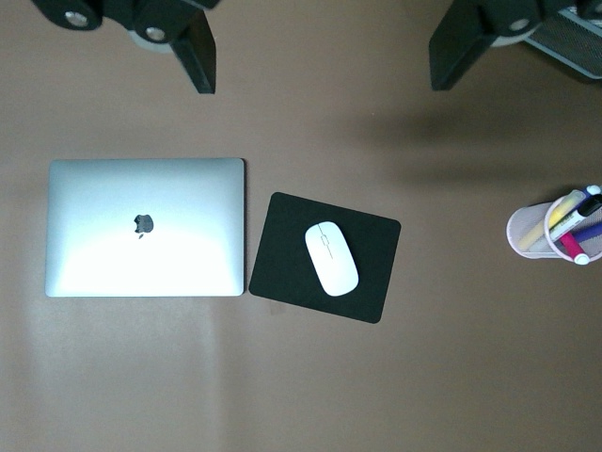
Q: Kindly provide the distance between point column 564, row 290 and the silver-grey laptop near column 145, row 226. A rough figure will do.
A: About 26 in apart.
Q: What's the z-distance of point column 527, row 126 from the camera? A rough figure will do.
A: I'd estimate 23 in.
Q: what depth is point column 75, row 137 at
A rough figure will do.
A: Approximately 22 in.
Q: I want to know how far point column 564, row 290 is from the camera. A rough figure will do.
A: 22 in.
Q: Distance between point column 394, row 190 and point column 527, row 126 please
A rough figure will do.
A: Just about 9 in.
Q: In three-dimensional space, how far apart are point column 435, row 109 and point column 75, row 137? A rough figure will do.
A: Close to 22 in.
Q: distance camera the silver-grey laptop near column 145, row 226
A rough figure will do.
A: It's roughly 22 in from the lens.
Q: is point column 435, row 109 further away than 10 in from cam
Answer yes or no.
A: yes
